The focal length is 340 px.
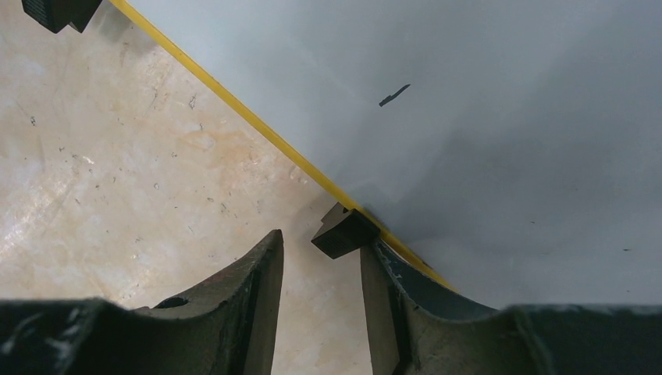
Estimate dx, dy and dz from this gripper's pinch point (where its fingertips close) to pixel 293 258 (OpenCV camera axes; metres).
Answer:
(-0.015, 0.014, 0.020)

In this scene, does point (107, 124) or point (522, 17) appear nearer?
point (522, 17)

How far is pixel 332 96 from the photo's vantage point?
0.497 ft

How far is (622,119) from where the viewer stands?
14.2cm

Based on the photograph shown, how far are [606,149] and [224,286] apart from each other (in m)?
0.164

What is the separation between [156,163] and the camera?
166mm

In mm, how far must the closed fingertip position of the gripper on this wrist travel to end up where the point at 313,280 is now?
34

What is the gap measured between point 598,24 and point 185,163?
0.623 feet

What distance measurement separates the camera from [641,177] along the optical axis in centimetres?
14.6

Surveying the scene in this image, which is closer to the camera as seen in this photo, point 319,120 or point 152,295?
point 319,120

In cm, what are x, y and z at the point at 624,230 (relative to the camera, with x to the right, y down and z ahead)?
(13.3, 1.9, 15.1)

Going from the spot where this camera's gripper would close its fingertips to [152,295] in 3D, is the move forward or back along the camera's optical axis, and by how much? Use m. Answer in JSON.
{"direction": "forward", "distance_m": 0.033}

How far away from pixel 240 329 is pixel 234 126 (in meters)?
0.110

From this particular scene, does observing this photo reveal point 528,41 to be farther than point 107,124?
No

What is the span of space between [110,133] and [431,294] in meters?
0.167

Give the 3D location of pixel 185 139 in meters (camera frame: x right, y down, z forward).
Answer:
(-0.070, -0.024, 0.162)

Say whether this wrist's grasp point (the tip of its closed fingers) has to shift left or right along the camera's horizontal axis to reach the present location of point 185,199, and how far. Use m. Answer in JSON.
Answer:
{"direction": "left", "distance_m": 0.069}

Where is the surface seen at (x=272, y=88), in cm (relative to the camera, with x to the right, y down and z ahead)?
(-2.7, -4.6, 15.3)

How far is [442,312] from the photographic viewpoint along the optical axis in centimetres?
6.1

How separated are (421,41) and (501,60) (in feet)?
0.114

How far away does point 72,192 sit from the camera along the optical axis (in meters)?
0.174

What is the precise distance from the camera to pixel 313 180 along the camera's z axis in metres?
0.160

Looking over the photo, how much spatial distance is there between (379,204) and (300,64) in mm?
73

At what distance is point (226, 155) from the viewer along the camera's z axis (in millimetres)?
162

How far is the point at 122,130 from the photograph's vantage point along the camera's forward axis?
6.46 inches
